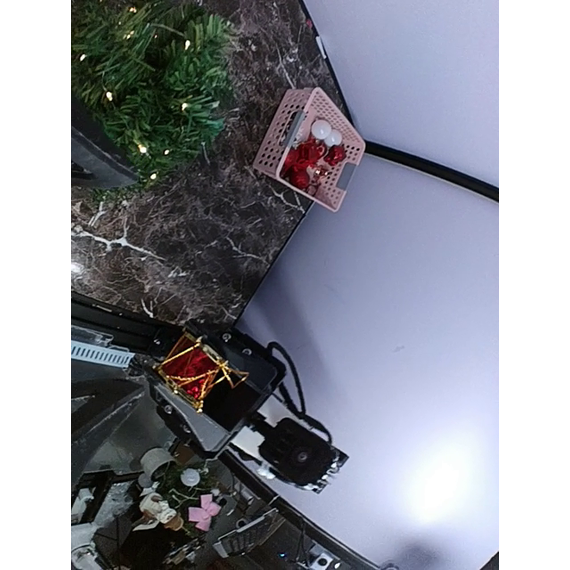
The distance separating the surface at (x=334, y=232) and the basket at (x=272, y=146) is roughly thirty-six centimetres.
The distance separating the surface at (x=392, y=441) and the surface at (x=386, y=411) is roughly eight centimetres.
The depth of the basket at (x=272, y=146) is fifty-seven centimetres.
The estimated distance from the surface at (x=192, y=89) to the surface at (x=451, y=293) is seventy-one centimetres.
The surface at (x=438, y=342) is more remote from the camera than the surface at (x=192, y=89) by forty-seven centimetres.
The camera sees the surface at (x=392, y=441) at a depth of sixty-two centimetres.
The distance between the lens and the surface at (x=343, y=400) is seventy centimetres.
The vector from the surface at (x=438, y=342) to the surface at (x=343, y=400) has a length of twenty-seven centimetres.
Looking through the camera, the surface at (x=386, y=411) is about sixty-five centimetres away.
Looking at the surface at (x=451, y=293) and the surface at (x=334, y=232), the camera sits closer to the surface at (x=451, y=293).
